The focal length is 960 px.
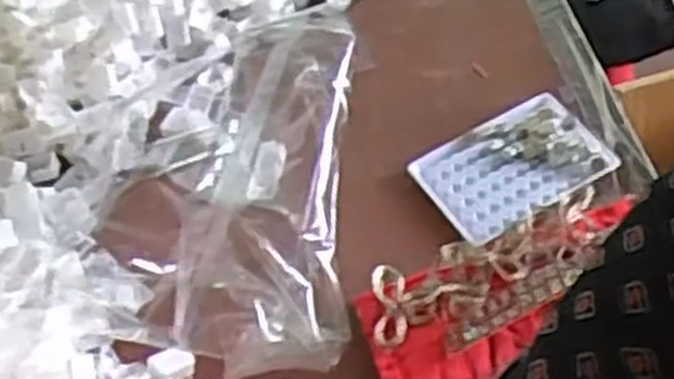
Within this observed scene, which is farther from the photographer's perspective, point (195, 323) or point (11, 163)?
point (11, 163)

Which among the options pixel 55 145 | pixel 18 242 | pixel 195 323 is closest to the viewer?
pixel 195 323

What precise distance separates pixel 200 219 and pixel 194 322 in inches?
2.51

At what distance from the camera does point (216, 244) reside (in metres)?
0.528

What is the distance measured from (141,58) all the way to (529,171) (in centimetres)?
33.2

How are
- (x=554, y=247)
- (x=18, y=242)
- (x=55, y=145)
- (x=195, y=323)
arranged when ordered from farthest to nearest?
1. (x=55, y=145)
2. (x=18, y=242)
3. (x=554, y=247)
4. (x=195, y=323)

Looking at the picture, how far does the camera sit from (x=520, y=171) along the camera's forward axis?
0.692 m

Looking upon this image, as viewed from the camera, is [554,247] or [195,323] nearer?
[195,323]

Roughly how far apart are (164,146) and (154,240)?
0.214 metres

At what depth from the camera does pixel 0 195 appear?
742 millimetres

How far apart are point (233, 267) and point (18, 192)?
26.2 centimetres

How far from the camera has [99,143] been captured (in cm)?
77.0

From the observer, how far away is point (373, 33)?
800mm

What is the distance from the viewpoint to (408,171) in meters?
0.712

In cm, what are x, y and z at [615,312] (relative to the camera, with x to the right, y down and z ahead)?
(10.3, 4.6, 34.6)

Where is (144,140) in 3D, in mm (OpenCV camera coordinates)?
(-143, -38, 774)

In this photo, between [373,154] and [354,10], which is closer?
[373,154]

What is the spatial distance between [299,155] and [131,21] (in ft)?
0.789

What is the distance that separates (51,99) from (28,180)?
66 millimetres

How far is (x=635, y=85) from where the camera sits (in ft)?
3.431

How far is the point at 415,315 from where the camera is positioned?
617 millimetres

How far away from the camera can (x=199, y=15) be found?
83.3 centimetres

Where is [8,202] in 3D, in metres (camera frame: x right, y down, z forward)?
(-0.225, 0.008, 0.729)
